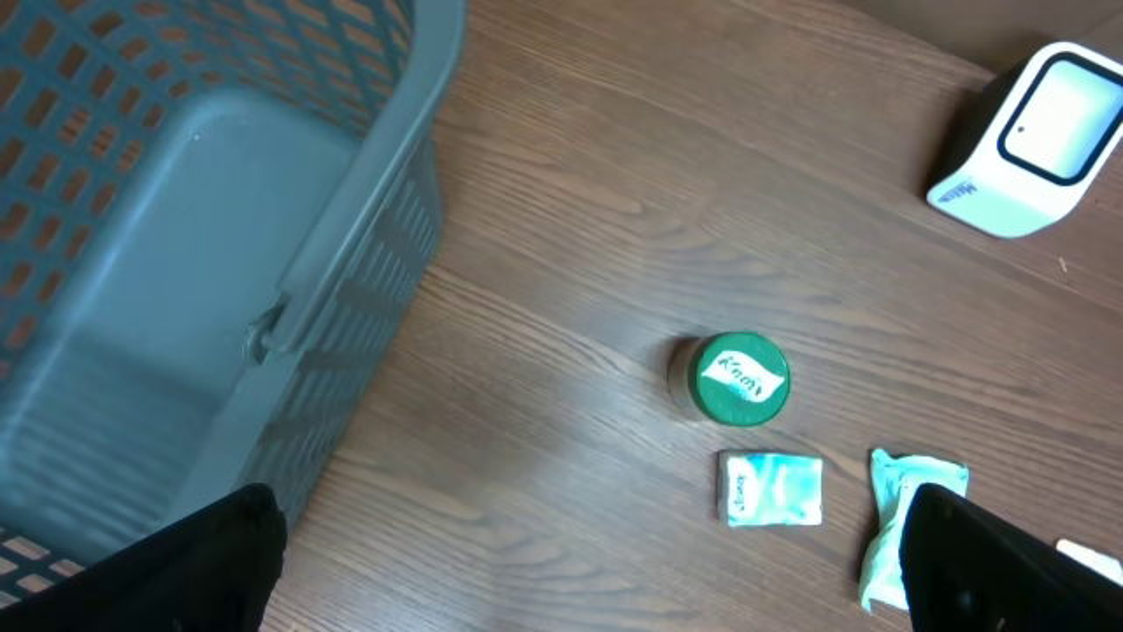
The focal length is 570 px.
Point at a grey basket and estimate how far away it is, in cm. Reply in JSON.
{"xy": [220, 225], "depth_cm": 44.3}
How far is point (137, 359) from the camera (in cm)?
42.9
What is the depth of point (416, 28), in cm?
19.8
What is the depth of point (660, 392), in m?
0.468
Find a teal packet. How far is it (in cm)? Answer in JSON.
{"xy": [769, 483], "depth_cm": 43.5}
